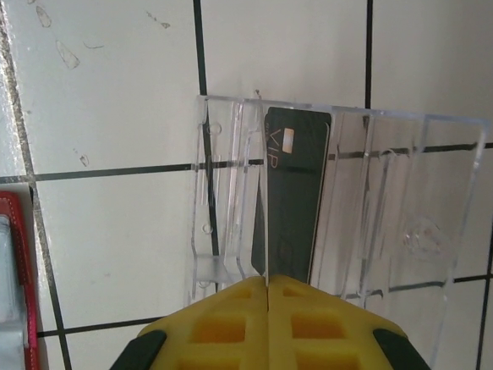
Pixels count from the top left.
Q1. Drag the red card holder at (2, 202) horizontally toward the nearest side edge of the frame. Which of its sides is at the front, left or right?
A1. left

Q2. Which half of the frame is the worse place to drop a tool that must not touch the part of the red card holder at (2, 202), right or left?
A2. left

